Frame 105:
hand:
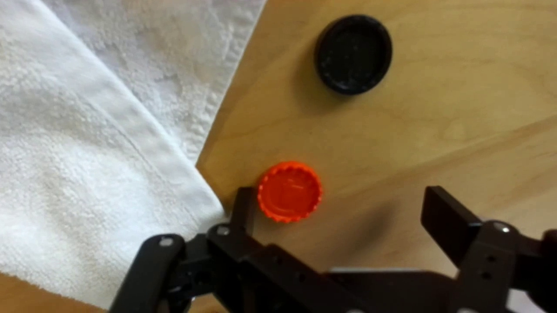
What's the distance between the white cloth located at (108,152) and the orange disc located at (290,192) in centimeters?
7.9cm.
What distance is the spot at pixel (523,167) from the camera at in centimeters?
17.0cm.
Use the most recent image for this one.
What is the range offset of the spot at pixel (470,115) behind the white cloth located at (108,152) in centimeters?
2.6cm.
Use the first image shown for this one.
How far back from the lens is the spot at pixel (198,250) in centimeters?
11.2cm.
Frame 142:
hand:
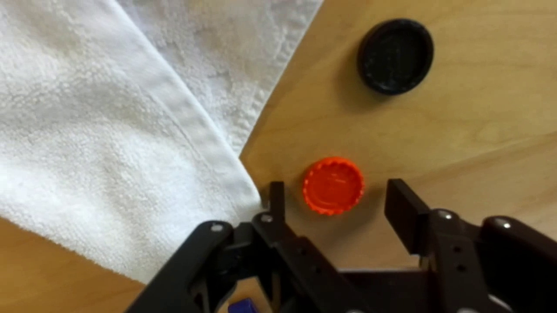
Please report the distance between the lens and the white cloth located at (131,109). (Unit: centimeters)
12.8cm.
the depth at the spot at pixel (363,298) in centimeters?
7.5cm.
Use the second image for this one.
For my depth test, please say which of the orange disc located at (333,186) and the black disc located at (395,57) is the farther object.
The orange disc.
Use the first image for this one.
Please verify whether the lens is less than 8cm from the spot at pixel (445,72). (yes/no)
No.
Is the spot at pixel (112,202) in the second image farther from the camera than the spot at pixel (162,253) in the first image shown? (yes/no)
Yes.
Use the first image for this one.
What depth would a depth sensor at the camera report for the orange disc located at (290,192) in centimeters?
15.3cm.
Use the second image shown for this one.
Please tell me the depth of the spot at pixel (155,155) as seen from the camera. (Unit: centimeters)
13.8cm.
